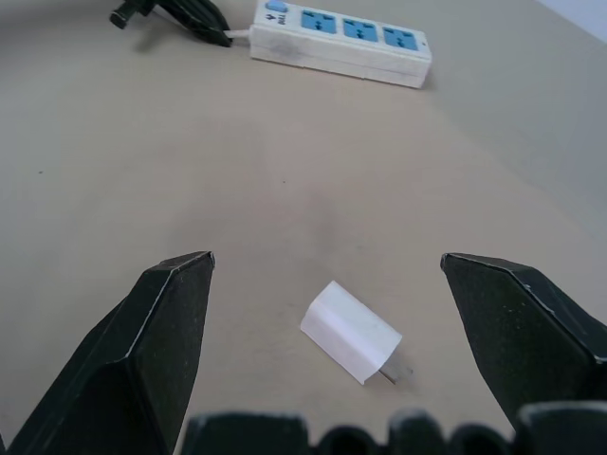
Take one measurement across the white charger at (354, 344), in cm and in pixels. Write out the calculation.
Real size ≈ 3.5 cm
Opposite edges: (338, 364), (379, 316)
Apparent size = √((379 - 338)² + (364 - 316)²) = 63 px
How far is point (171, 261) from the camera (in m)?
0.090
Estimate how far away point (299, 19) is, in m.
0.349
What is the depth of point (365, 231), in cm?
26.6
